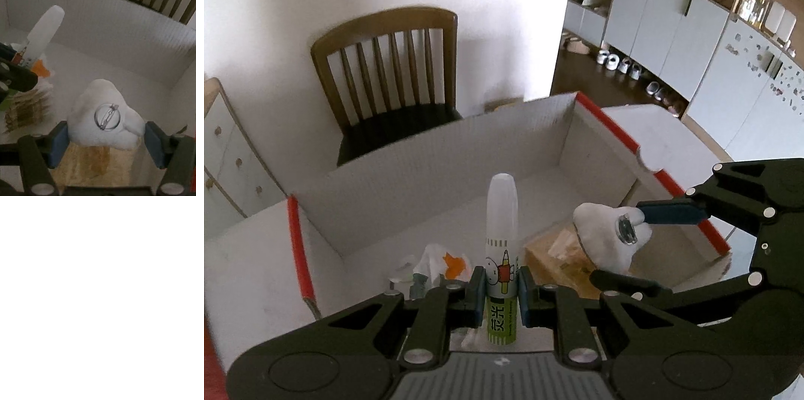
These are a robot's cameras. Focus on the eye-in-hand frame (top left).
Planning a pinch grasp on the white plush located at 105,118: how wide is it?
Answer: about 46 mm
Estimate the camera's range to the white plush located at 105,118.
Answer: about 135 mm
